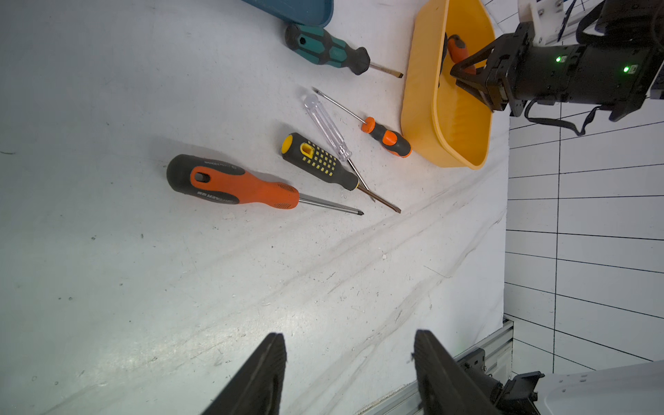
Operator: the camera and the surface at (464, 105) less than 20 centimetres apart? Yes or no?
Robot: No.
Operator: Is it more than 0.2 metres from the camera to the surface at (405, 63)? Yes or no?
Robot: Yes.
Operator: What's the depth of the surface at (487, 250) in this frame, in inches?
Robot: Approximately 21.7 inches.
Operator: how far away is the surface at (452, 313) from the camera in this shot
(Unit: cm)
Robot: Approximately 45.1 centimetres.
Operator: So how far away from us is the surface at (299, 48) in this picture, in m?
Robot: Approximately 0.222 metres.
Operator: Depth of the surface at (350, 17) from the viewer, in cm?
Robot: Approximately 28.2 centimetres.
